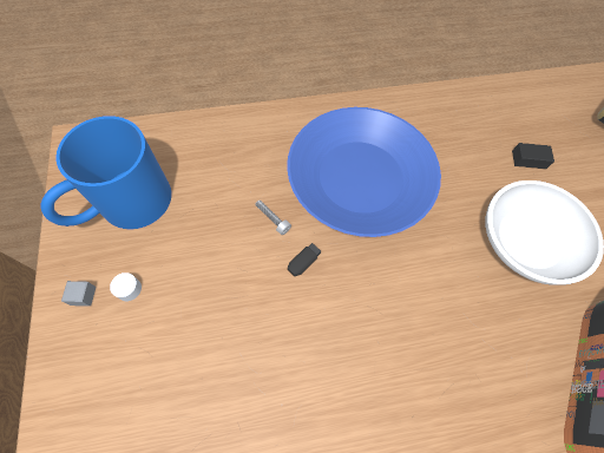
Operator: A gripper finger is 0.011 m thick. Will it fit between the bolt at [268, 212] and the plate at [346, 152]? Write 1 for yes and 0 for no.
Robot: 1
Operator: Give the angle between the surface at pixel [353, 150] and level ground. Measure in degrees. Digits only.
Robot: 0
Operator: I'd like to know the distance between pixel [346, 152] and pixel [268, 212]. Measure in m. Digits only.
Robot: 0.122
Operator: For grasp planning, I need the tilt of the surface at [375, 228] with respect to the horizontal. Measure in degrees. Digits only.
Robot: 31
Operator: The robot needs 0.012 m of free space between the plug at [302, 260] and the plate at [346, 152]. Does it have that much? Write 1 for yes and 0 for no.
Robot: 1
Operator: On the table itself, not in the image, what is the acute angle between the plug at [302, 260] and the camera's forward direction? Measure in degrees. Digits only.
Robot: 40
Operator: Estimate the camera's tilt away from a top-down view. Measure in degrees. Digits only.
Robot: 25
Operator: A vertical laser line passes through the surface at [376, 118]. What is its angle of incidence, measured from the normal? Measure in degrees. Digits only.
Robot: 32
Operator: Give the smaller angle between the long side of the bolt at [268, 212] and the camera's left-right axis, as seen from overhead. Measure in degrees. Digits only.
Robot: 46
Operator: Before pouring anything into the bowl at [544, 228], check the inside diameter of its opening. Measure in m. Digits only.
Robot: 0.106
